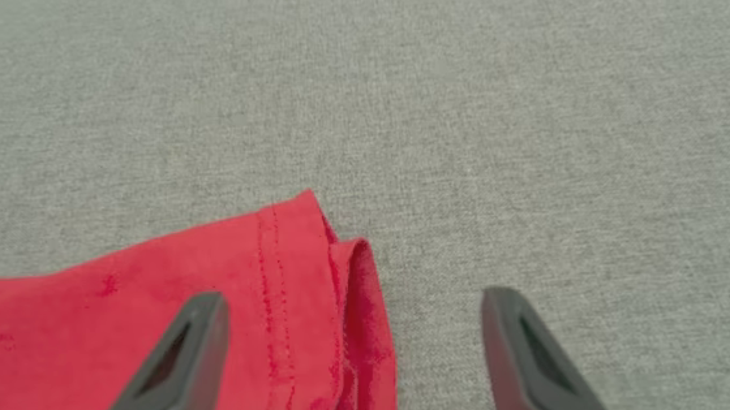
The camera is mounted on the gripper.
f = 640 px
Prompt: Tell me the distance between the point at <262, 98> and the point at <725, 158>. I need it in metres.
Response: 0.158

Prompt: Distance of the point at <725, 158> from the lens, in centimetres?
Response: 20.7

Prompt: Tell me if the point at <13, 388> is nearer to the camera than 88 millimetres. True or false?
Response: false

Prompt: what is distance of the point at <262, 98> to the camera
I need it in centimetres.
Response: 24.7

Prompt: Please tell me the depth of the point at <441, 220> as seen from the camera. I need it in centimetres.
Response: 19.5

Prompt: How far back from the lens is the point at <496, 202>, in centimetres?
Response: 19.9

